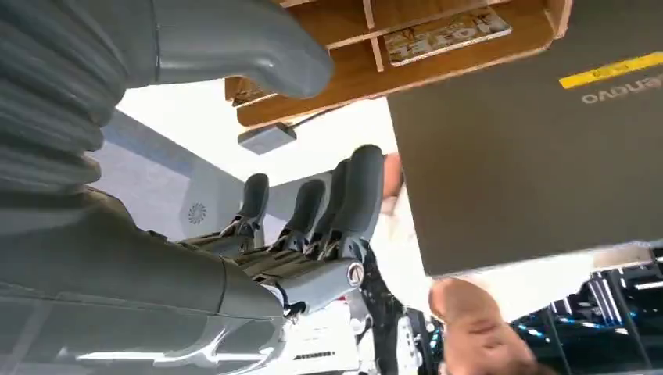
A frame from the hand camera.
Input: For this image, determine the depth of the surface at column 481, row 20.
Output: About 15.9 cm.
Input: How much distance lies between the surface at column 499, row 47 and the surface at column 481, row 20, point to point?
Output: About 2.0 cm.
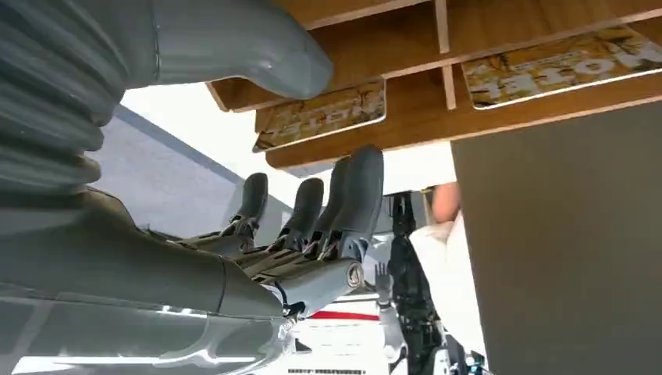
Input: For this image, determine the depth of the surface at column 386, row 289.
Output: About 187.0 cm.
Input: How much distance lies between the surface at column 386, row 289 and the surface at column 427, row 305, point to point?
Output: About 23.8 cm.
